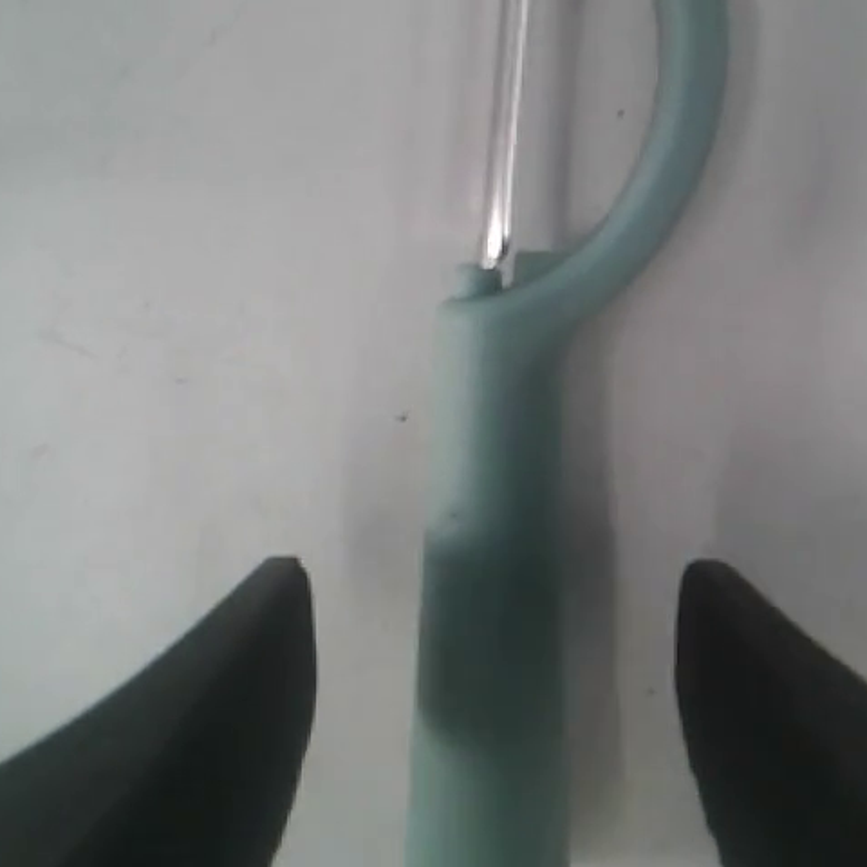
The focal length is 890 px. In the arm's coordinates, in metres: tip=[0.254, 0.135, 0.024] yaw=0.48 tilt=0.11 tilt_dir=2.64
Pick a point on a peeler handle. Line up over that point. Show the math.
Peeler handle: at (497, 596)
Where the gripper would land: (486, 629)
Offset right in the image ~ 0.001 m
Offset up in the image ~ 0.005 m
Image right, in the arm's axes = (cos(yaw), sin(yaw)) = (cos(0.48), sin(0.48)) = (0.887, 0.462)
Image up, in the arm's axes = (-sin(yaw), cos(yaw)) = (-0.462, 0.887)
Move = offset right * image right + offset up * image up = 0.001 * (0.887, 0.462) + 0.005 * (-0.462, 0.887) = (-0.001, 0.005) m
Goal = tip + move = (0.254, 0.135) + (-0.001, 0.005) = (0.253, 0.140) m
Length of the move = sqrt((-0.001)**2 + 0.005**2) = 0.005 m
Lined up before the move (within 0.02 m)? 0.005 < 0.02, so yes
